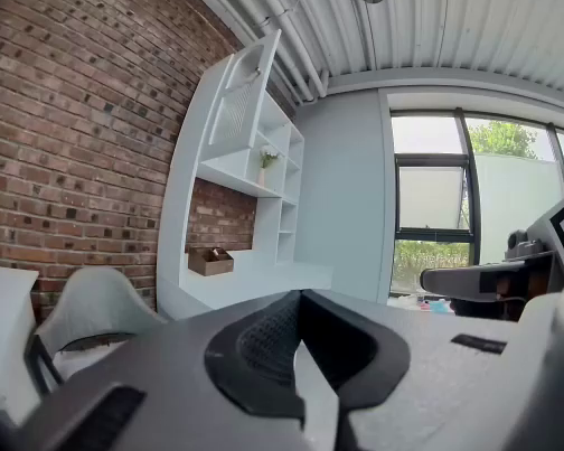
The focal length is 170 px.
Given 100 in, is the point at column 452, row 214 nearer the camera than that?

Yes.

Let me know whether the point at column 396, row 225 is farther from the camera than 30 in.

Yes.

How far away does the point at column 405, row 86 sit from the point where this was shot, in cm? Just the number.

123

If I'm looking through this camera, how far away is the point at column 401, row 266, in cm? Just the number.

156

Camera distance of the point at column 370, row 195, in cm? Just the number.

145

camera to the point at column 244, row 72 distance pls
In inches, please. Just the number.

25

